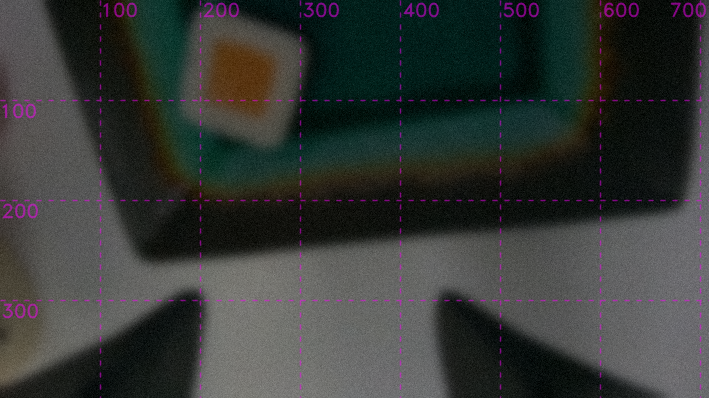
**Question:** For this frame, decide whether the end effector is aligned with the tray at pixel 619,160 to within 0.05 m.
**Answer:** No.

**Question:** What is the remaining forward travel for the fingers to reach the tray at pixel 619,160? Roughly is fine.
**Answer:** 0.05 m.

